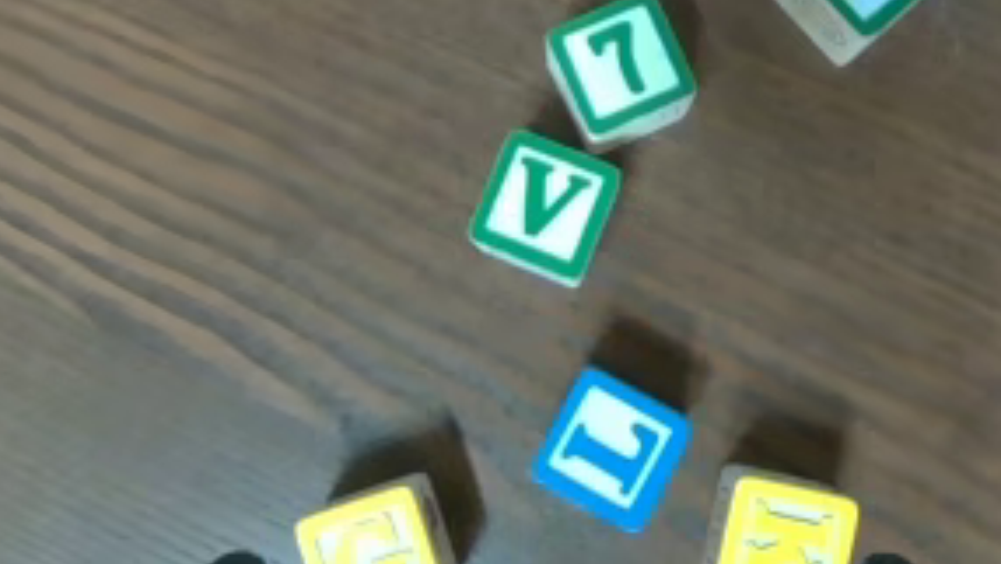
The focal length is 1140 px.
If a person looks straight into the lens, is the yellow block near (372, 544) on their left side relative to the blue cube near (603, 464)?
no

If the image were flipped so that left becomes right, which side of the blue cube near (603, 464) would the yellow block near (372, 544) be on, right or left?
right

